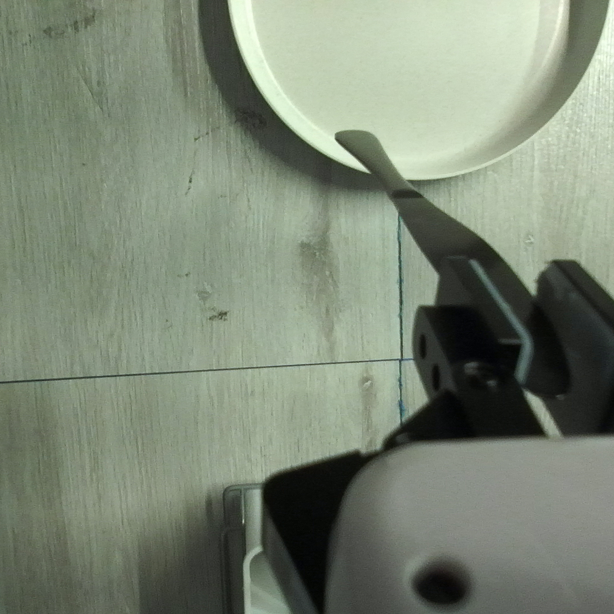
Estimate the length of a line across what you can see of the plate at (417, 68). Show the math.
Real size ~ 21.1 cm
Edges: (259, 90), (573, 90)
Apparent size = 573 - 259 = 314 px
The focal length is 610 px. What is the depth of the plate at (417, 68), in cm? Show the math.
Depth = focal length * real size / apparent size = 610 * 21.1 / 314 = 41.0 cm
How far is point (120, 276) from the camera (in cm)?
43.2
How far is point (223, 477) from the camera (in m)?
0.455
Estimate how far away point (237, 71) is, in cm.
41.8
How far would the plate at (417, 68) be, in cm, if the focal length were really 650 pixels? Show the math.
Depth = focal length * real size / apparent size = 650 * 21.1 / 314 = 43.7 cm
